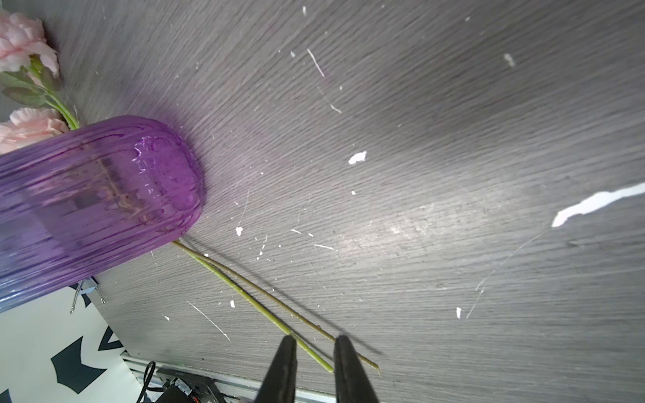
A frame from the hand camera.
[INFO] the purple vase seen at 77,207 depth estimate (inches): 6.7
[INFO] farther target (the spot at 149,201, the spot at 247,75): spot at 149,201
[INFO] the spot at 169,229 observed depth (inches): 8.5
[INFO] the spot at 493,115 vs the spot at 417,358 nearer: spot at 493,115
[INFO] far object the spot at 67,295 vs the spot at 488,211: spot at 67,295
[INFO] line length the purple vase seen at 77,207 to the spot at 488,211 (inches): 10.1
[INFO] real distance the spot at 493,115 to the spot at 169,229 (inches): 9.4
